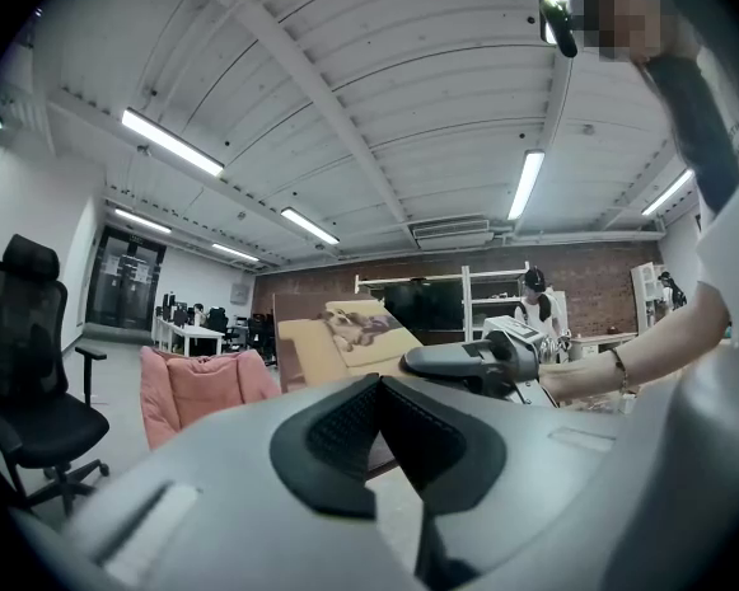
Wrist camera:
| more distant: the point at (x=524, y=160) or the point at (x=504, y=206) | the point at (x=504, y=206) |
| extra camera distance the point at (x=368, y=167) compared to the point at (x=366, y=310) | 1.62m |
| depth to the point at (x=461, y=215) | 2.84m |
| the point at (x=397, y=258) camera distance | 4.30m |
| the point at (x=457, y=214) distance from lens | 2.93m |
